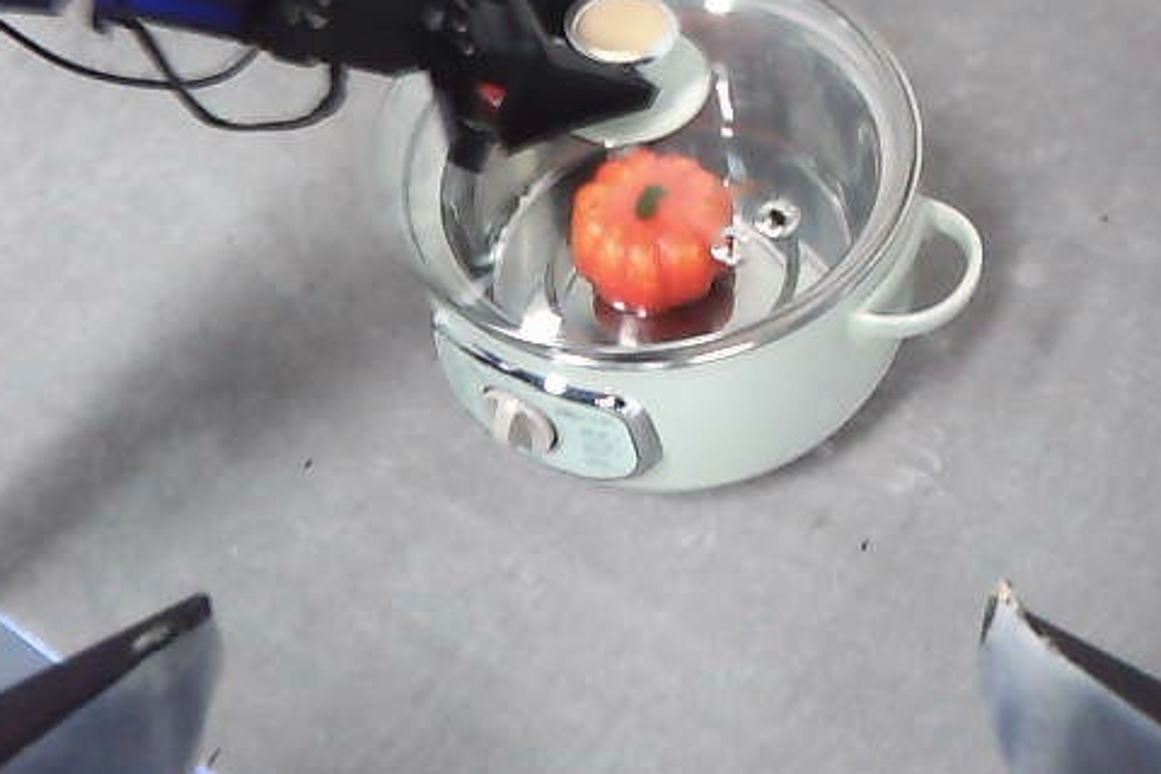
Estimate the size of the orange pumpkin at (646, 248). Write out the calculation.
True span ≈ 7.4 cm
Opposite edges: (637, 310), (661, 155)
Span in pixels = √((661 − 637)² + (310 − 155)²) = 157 px
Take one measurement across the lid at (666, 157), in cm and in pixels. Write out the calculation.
True span ≈ 24.4 cm
Opposite edges: (383, 157), (917, 157)
Span in pixels = 917 − 383 = 534 px
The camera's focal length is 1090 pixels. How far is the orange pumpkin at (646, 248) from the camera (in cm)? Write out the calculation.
Depth = focal length × true span ÷ span in pixels = 1090 × 7.4 ÷ 157 = 51.4 cm
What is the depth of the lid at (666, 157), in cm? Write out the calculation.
Depth = focal length × true span ÷ span in pixels = 1090 × 24.4 ÷ 534 = 49.8 cm
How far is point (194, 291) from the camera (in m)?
0.66
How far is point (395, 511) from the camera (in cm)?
57.3
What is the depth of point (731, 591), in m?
0.53
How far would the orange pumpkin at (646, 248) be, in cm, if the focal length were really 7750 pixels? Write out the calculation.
Depth = focal length × true span ÷ span in pixels = 7750 × 7.4 ÷ 157 = 365.3 cm
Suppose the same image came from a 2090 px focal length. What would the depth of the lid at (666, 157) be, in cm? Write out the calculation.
Depth = focal length × true span ÷ span in pixels = 2090 × 24.4 ÷ 534 = 95.5 cm
